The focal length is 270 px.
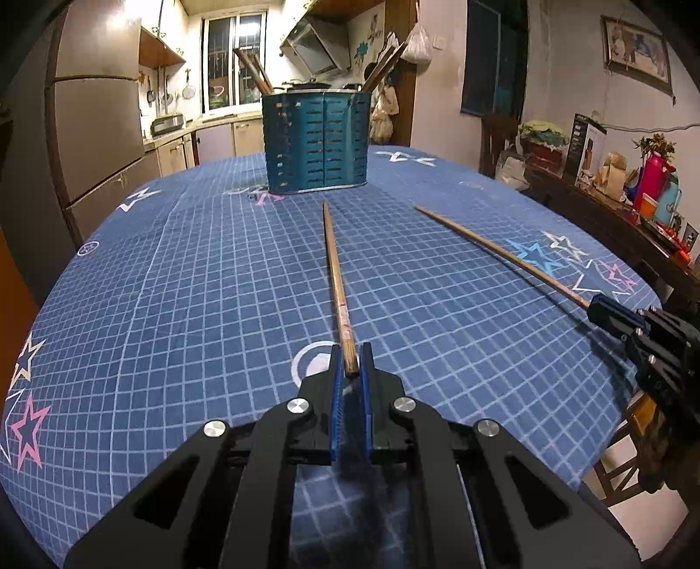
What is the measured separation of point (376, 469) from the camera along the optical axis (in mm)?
94

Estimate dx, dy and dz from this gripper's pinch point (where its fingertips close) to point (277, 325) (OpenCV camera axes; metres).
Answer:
(-0.045, -0.013, 0.027)

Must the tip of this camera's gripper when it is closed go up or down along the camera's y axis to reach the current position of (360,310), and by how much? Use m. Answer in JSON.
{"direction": "up", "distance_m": 0.022}

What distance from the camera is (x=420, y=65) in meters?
1.011

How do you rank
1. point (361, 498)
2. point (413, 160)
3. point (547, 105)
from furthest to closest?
point (547, 105), point (413, 160), point (361, 498)

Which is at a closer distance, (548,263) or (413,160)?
(548,263)

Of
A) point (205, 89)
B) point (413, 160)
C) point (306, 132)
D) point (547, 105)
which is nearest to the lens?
point (306, 132)

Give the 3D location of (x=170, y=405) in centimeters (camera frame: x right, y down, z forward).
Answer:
(-9.5, 6.0, 10.8)

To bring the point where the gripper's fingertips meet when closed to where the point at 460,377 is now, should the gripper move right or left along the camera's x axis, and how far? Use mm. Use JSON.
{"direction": "right", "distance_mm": 58}

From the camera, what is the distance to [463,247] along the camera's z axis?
0.779 feet

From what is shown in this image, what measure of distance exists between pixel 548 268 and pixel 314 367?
242 millimetres

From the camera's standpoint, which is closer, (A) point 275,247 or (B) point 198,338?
(B) point 198,338

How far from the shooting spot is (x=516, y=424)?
0.105 meters

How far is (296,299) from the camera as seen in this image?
0.578 ft

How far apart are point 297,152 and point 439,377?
0.304 m

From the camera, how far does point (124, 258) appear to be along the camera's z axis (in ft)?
0.716

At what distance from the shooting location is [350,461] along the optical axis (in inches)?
3.82

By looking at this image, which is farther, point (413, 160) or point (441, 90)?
point (441, 90)

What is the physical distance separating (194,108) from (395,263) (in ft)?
11.148

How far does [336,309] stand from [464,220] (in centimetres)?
21.1

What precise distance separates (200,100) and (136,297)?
334.4cm

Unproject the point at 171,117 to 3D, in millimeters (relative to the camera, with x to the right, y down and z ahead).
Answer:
(-1853, -1781, 1863)

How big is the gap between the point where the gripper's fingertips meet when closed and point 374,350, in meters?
0.019

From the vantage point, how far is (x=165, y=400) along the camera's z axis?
0.359 ft

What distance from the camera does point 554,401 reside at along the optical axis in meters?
0.111

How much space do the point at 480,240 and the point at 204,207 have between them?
13.19 inches

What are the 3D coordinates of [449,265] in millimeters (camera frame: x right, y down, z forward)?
(82, -21, 214)
